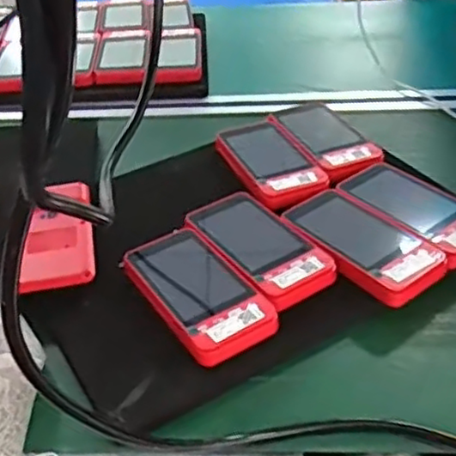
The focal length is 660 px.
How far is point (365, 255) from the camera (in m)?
0.495
